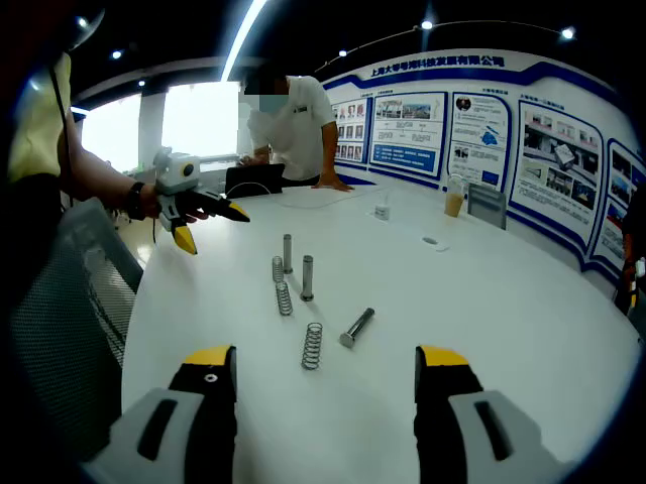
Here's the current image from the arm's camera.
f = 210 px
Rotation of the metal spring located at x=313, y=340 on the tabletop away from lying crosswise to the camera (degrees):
87°
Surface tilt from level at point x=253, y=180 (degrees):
85°
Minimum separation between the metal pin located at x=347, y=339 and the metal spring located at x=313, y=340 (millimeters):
18 mm
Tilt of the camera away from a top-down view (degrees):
65°
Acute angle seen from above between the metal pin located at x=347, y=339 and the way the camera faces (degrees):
38°
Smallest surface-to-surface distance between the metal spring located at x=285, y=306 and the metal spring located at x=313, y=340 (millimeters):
29 mm
